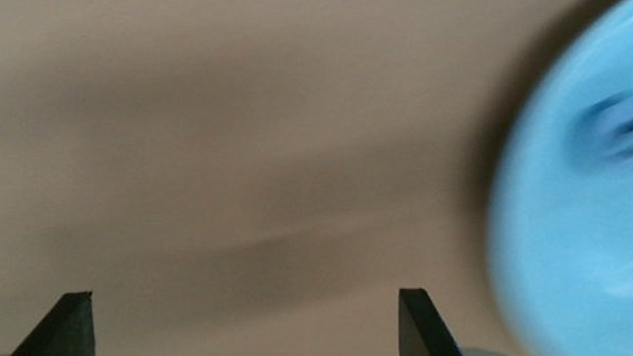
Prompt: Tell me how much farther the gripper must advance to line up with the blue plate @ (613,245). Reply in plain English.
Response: The forward distance from the fingertips along the gripper's pointing direction to the blue plate @ (613,245) is 5.2 cm.

